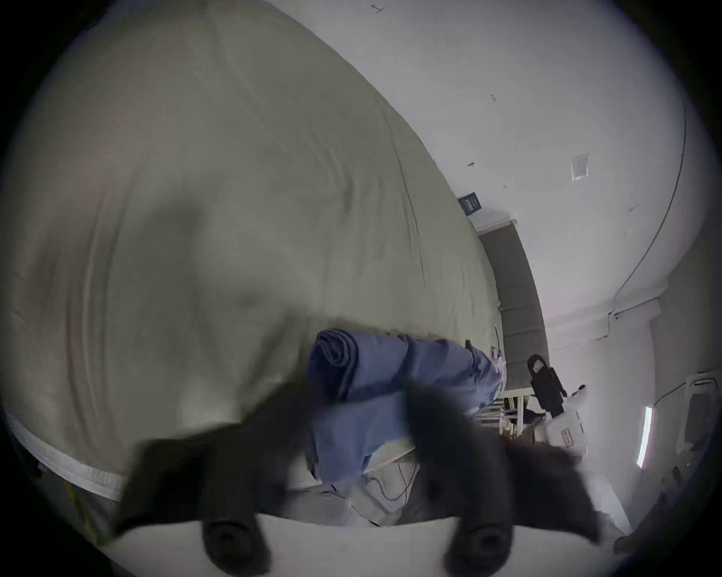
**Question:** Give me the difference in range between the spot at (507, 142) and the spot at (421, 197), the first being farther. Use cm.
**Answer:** 33.6cm

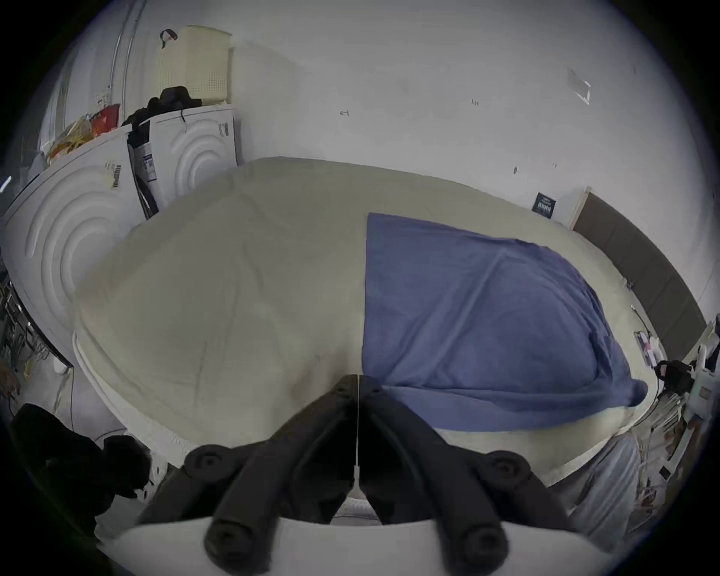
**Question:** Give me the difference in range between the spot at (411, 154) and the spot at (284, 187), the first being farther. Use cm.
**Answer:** 37.0cm

